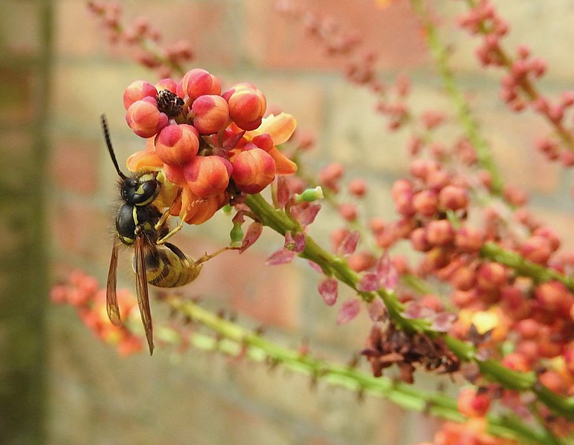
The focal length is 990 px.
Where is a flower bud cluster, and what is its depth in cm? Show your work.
Pixel: (207, 140)
Edges: (123, 102), (293, 172)
Apparent size = √((293 - 123)² + (172 - 102)²) = 184 px
Actual size ≈ 1.5 cm
Depth = focal length × actual size / apparent size = 990 × 1.5 / 184 = 8.1 cm
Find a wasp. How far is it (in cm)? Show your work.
Pixel: (146, 244)
Edges: (103, 117), (152, 353)
Apparent size = √((152 - 103)² + (353 - 117)²) = 241 px
Actual size ≈ 2.5 cm
Depth = focal length × actual size / apparent size = 990 × 2.5 / 241 = 10.3 cm
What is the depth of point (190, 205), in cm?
8.1
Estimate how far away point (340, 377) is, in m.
0.128
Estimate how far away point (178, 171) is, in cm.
7.9
